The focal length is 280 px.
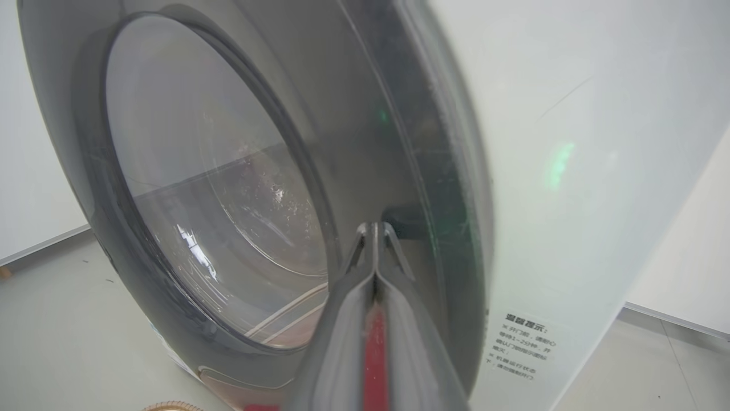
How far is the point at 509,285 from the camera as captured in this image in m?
0.112

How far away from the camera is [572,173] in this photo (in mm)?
89

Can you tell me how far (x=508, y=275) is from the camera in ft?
0.363

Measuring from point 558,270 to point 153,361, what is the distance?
0.710 meters

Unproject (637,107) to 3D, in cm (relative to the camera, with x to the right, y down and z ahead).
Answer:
(7.7, -2.8, 7.6)

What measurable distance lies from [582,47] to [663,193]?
0.049 meters

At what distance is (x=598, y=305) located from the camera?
0.097 meters

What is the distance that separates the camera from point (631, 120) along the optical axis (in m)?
0.077

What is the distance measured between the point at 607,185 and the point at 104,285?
0.962 m

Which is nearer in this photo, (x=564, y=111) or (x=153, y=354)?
(x=564, y=111)

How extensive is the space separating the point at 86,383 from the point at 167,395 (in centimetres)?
15.7

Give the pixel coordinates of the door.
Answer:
[188,189]

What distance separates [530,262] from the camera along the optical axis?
0.104m

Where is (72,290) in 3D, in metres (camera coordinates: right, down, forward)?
(-0.717, 0.210, 0.652)

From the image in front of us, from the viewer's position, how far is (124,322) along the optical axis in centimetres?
59.9

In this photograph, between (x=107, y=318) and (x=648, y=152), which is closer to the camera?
(x=648, y=152)

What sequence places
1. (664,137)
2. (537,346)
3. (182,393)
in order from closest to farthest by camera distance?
(664,137) → (537,346) → (182,393)

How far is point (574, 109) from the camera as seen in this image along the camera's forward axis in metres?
0.084
